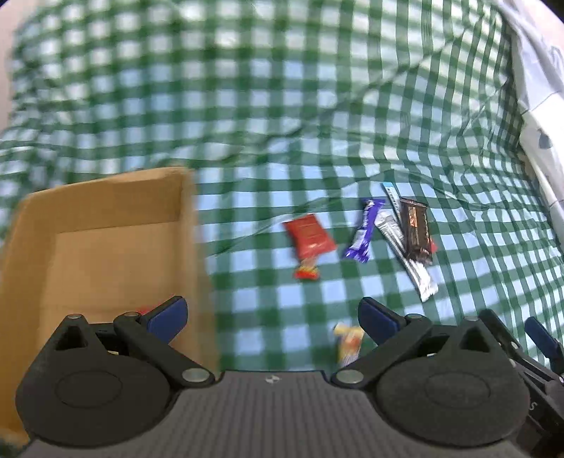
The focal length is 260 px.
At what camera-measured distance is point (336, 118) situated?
1.493ft

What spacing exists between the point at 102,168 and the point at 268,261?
0.398m

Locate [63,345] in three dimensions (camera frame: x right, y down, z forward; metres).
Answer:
(-0.076, 0.040, 0.065)

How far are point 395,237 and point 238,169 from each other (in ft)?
0.951

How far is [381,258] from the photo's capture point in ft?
1.244

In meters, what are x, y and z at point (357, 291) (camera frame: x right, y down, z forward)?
(0.117, 0.079, 0.350)

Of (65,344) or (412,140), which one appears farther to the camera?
(412,140)

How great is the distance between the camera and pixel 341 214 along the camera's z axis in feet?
1.355

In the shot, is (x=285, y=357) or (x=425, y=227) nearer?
(x=285, y=357)

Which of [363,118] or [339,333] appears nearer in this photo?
[339,333]

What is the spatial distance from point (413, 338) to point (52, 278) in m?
0.448

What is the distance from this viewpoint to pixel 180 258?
0.333m

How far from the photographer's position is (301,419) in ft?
0.147

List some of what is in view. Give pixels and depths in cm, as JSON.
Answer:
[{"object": "dark brown bar", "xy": [416, 229], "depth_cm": 37.8}, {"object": "yellow pack", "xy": [348, 342], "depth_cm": 29.5}, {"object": "open cardboard box", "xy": [106, 247], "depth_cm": 33.3}, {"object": "purple bar", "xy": [365, 231], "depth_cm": 37.3}, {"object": "silver bar", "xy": [417, 274], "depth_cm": 35.7}, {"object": "red pack", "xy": [309, 235], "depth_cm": 37.4}]

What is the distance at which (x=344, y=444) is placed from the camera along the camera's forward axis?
37 millimetres

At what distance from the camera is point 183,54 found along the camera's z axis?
13.97 inches

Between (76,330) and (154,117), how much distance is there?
460 millimetres

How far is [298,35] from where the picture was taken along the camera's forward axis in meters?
0.356
